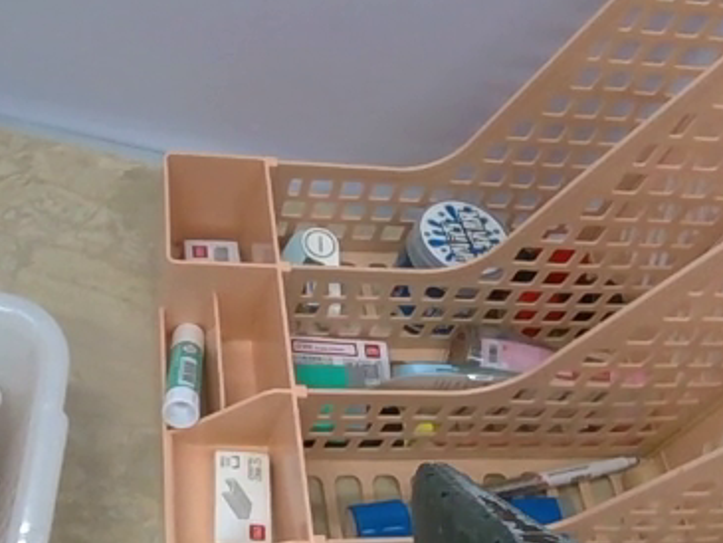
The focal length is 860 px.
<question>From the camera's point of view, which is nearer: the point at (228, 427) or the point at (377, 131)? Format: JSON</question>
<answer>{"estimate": "point at (228, 427)"}</answer>
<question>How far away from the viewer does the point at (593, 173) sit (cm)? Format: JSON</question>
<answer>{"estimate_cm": 45.9}</answer>
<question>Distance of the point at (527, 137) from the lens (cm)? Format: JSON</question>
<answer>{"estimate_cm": 54.8}</answer>
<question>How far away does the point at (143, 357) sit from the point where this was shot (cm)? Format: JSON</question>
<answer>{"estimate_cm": 51.9}</answer>
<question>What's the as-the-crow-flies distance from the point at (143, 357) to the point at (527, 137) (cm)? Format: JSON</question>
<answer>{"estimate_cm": 27.1}</answer>
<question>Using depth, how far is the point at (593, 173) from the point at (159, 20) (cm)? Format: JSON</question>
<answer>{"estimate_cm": 28.7}</answer>
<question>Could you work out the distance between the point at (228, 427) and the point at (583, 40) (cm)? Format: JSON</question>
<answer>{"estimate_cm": 28.4}</answer>
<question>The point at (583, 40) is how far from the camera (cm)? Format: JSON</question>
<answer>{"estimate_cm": 49.5}</answer>
